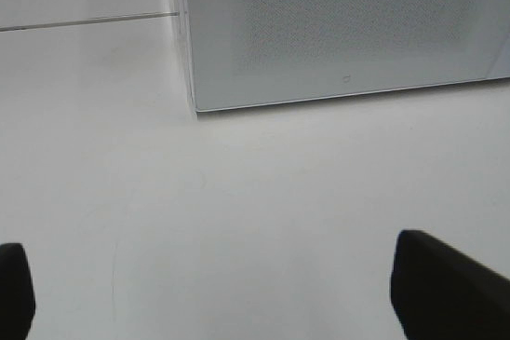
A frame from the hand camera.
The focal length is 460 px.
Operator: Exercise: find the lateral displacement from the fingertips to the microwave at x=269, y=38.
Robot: 63 mm right
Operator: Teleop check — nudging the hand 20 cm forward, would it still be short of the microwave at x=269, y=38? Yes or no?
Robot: yes
